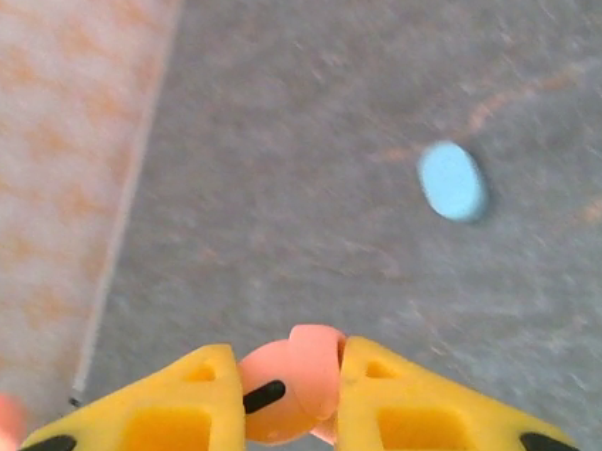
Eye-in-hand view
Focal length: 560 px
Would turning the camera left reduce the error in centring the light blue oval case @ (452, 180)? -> no
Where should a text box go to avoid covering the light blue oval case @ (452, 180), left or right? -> left
